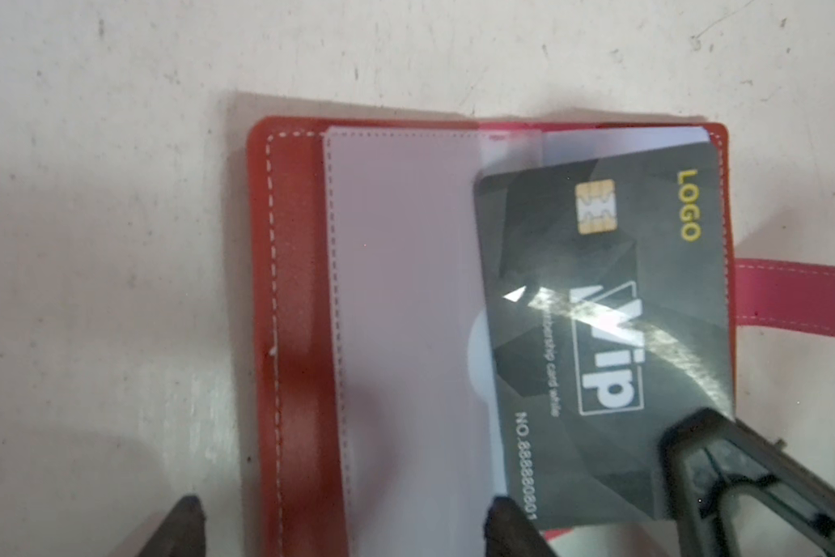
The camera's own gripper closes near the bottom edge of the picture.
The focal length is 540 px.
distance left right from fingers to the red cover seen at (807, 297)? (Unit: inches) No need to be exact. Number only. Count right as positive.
6
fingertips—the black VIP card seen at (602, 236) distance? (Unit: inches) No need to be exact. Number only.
3
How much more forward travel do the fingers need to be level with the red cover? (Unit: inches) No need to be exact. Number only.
3
